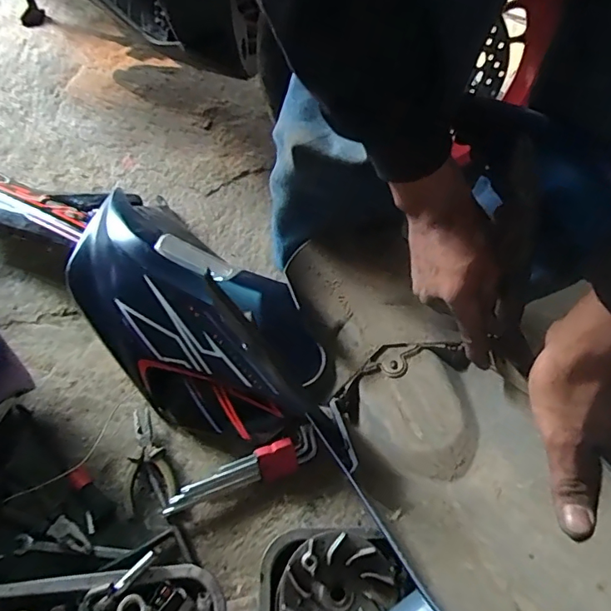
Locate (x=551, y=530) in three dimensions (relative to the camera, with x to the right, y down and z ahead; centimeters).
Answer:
(15.4, 14.1, 31.4)

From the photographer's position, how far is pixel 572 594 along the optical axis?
0.257 meters

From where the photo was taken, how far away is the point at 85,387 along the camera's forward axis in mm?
734

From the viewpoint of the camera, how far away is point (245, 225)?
0.924m

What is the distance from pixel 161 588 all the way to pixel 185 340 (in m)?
0.292

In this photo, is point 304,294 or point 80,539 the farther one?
point 80,539

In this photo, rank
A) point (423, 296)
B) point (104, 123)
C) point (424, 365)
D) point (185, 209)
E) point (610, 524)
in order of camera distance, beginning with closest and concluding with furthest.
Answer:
point (610, 524)
point (423, 296)
point (424, 365)
point (185, 209)
point (104, 123)

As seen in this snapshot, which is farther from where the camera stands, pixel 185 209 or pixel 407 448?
pixel 185 209

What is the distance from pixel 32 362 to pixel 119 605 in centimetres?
40.9

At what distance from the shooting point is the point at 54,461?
66.2cm

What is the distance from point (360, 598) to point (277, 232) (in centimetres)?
39.1

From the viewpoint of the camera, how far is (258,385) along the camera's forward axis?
0.657 m

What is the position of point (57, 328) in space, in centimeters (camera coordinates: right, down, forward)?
(-38.7, 3.6, 78.2)

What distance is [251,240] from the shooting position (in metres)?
0.902

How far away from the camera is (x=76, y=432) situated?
2.288ft

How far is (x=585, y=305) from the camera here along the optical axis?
31.2 cm

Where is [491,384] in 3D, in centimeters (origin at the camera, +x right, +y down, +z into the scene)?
(16.8, 7.2, 45.4)

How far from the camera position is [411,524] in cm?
35.4

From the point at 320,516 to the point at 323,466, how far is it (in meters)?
0.064

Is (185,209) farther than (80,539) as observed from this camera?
Yes

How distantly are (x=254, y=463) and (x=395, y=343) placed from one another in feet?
0.919

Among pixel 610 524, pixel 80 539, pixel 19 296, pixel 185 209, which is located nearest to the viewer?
pixel 610 524

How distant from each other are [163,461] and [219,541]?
123 mm
